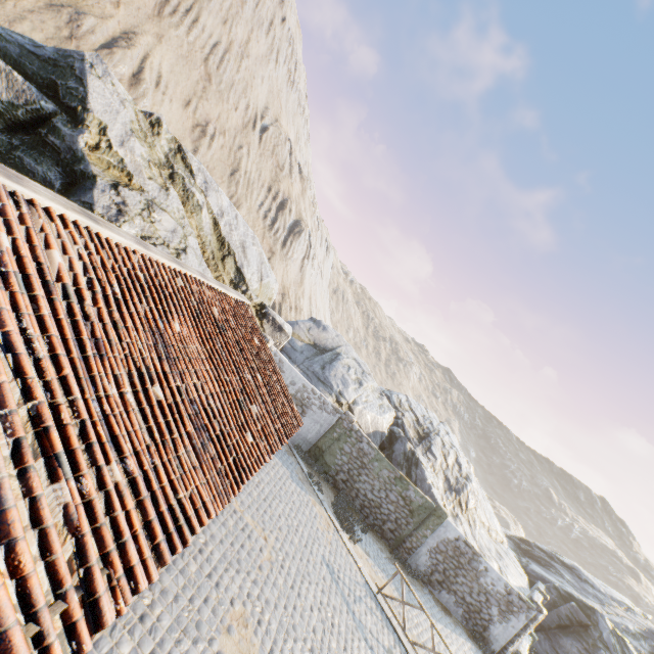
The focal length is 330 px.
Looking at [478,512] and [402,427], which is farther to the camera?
[478,512]

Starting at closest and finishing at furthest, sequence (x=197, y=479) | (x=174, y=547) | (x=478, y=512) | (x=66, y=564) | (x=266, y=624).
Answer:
(x=66, y=564), (x=174, y=547), (x=197, y=479), (x=266, y=624), (x=478, y=512)

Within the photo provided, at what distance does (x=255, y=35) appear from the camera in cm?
4897

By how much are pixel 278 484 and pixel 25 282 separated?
1164cm

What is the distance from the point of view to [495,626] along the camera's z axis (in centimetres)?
1532

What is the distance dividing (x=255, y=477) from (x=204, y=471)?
330 inches

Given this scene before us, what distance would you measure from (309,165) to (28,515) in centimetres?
7898

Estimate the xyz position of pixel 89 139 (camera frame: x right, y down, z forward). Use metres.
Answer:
(-8.37, -6.60, 11.52)

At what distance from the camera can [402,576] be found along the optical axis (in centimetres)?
1162

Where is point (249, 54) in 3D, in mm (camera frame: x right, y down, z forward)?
(-10964, -38700, 46469)

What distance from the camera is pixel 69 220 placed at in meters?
4.15

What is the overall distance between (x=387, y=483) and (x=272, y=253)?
1191 inches

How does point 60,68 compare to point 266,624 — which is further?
point 60,68

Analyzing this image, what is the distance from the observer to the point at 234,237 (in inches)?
666

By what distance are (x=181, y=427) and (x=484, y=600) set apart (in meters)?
18.7

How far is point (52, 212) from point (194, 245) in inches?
412

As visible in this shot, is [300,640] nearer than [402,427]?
Yes

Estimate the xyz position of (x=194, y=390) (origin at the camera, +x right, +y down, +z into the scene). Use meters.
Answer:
(-2.05, 0.99, 5.07)

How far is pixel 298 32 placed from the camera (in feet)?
221

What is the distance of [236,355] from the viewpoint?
24.5 ft

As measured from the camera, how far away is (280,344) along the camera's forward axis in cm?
1845

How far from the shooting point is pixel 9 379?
263cm

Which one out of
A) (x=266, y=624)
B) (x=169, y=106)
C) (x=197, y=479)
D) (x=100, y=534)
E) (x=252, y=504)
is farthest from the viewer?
(x=169, y=106)
